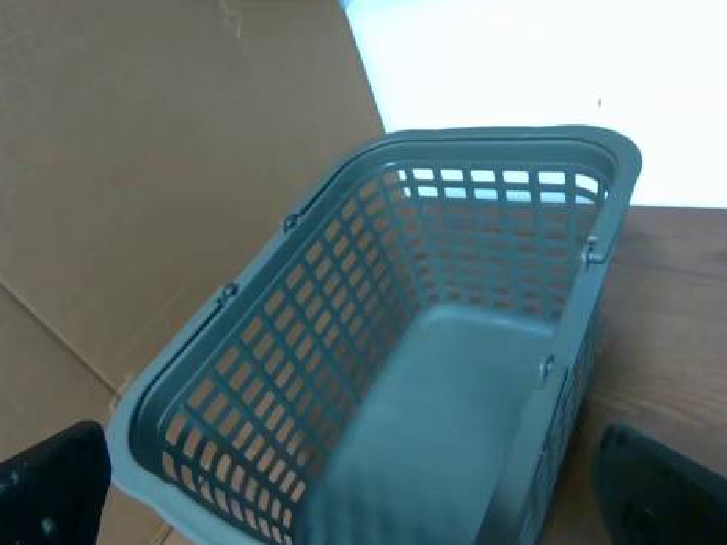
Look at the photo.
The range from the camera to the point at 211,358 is 426 millimetres.
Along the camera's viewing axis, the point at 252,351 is 462 millimetres out.
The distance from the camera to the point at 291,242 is 494 millimetres.
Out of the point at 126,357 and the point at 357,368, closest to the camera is the point at 126,357.
